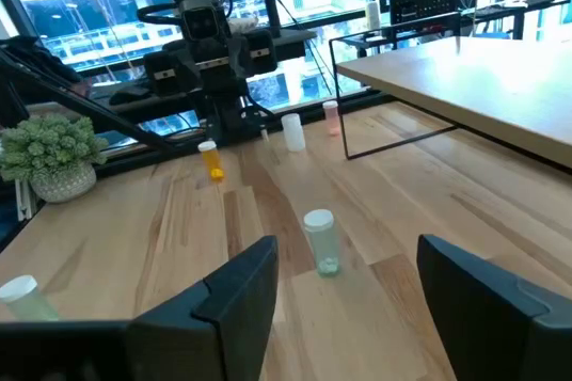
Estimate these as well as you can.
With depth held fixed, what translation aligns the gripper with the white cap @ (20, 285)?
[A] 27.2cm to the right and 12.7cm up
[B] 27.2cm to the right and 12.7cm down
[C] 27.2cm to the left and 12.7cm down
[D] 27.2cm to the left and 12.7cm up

[C]

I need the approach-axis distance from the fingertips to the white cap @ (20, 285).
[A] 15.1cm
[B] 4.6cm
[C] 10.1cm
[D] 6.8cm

[A]

